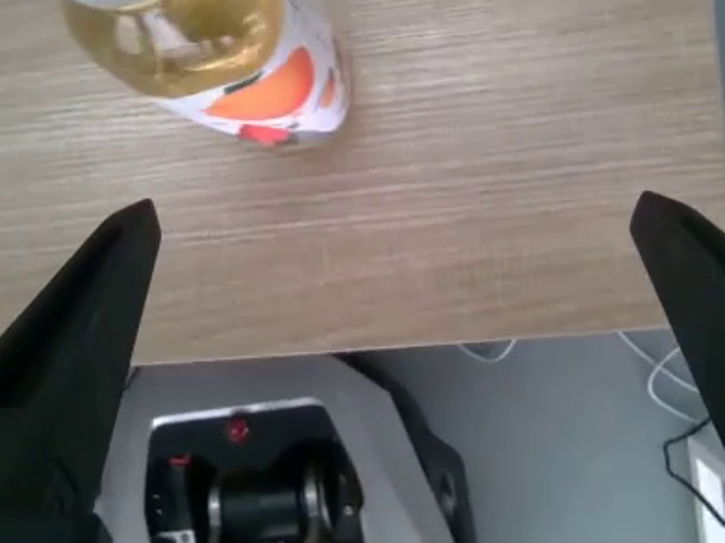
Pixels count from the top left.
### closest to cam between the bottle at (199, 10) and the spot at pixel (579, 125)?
bottle at (199, 10)

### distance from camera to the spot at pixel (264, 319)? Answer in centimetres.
28.4

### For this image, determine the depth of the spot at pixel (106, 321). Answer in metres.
0.094

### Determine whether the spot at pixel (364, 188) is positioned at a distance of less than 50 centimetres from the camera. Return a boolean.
True

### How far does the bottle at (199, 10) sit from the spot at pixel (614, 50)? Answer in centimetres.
19.3

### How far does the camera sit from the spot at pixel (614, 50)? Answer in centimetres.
26.5

